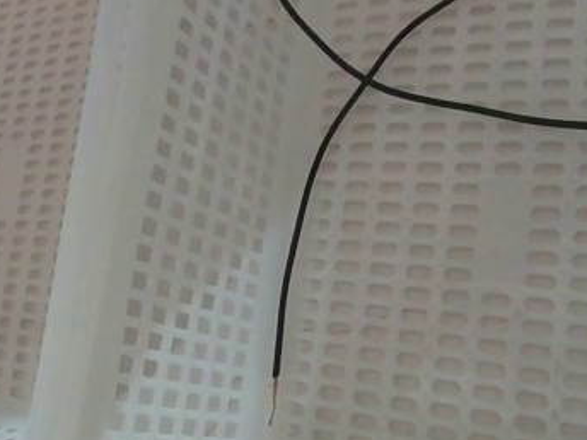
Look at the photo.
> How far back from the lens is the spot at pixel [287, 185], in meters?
0.325 m
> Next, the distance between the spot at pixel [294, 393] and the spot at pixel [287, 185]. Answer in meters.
0.097 m
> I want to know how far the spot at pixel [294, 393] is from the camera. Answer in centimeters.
30.0 cm
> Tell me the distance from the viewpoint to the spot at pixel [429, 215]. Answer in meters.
0.305 m
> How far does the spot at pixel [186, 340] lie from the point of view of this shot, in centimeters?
26.7 cm
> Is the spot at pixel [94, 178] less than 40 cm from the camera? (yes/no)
Yes
